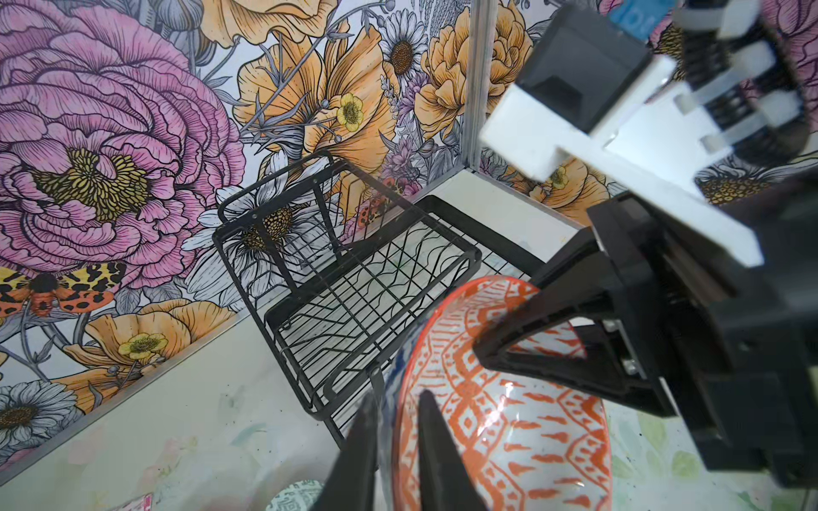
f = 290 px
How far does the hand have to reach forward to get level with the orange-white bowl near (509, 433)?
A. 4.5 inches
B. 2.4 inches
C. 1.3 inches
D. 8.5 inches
C
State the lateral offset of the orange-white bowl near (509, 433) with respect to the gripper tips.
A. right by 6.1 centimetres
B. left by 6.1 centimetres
A
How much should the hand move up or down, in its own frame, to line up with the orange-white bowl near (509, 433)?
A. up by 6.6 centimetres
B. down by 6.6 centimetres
B
